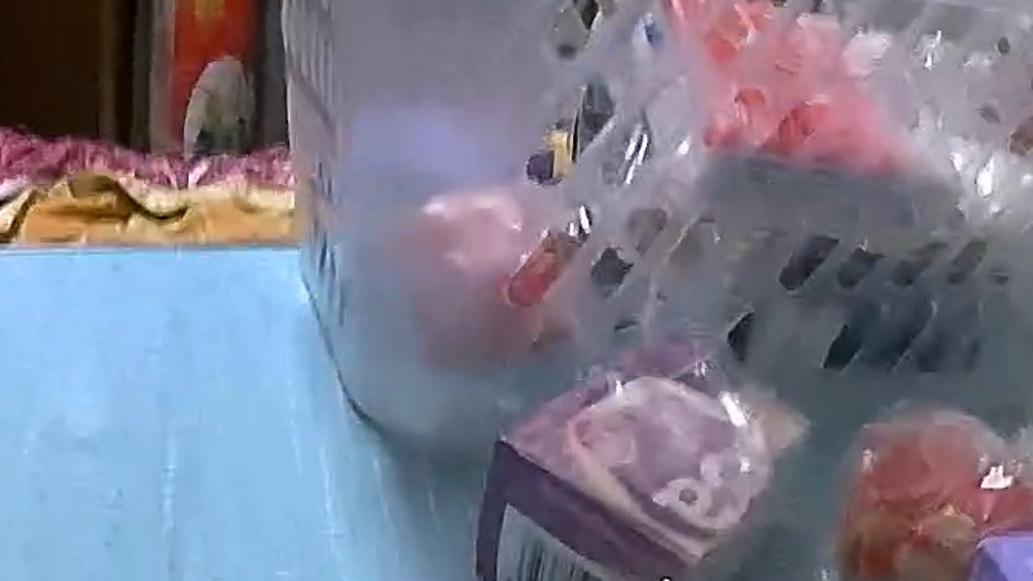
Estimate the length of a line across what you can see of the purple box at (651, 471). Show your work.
Real span ≈ 5.0 cm
Edges: (494, 453), (771, 486)
Apparent span = √((771 - 494)² + (486 - 453)²) = 279 px
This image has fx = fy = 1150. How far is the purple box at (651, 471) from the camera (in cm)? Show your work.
Distance = focal length · real span / apparent span = 1150 · 5.0 / 279 = 20.6 cm
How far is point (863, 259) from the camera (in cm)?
27.4
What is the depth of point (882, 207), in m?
0.266
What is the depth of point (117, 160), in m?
1.084
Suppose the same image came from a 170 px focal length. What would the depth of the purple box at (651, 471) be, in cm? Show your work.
Distance = focal length · real span / apparent span = 170 · 5.0 / 279 = 3.0 cm
